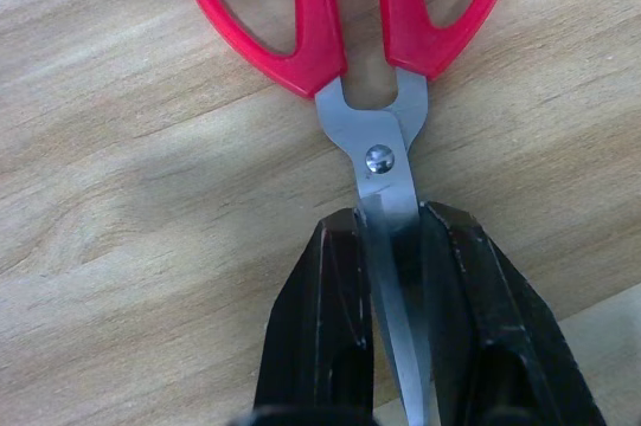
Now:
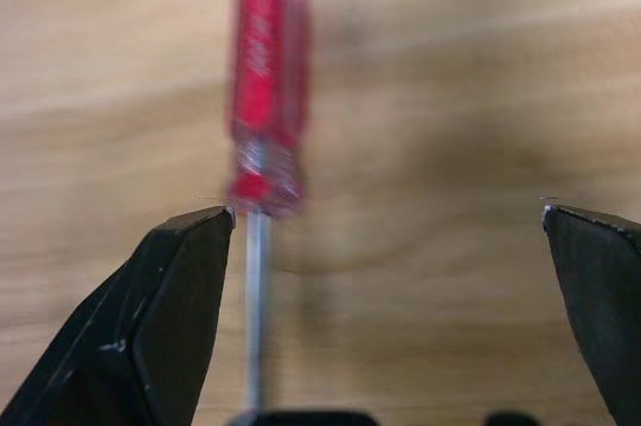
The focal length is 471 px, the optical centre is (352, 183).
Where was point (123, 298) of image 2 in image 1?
on the gripper
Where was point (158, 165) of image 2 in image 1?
out of view
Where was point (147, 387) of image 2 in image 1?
on the gripper
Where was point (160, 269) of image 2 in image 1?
on the gripper
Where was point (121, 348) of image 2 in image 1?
on the gripper
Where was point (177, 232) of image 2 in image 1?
on the gripper
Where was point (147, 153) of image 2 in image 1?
out of view
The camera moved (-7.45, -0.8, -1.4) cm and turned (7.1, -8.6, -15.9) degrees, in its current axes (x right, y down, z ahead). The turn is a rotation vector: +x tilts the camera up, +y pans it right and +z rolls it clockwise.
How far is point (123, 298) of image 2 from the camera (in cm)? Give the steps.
Match in image 1: it moves with the camera, so can't triangulate
Depth ~ 6.6 cm
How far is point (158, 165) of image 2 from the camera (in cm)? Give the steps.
Match in image 1: out of view, so can't triangulate
Depth ~ 15.8 cm
